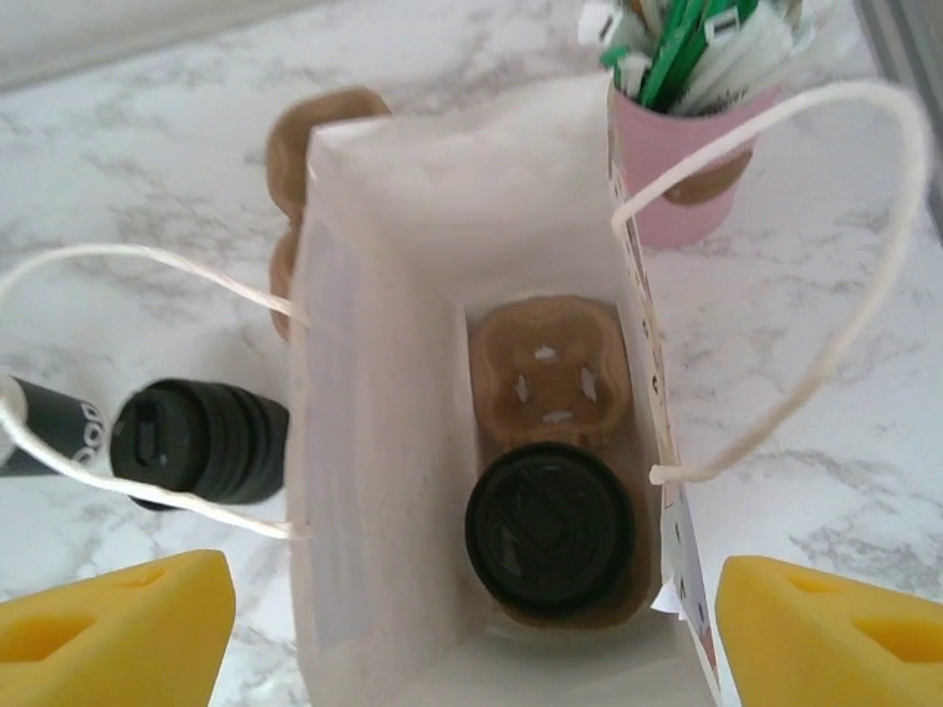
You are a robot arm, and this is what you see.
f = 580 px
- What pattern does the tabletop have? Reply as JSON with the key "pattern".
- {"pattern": "marble"}
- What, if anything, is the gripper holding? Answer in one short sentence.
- The gripper isn't holding anything.
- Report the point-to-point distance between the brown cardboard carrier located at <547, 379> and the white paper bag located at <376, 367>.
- 20.4 cm
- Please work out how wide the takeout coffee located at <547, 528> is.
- 8.4 cm
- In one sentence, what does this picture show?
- A view down into an open white paper bag holding a brown molded carrier and a dark-lidded cup, with other dark-lidded cups and a pink container of green and white items around it.
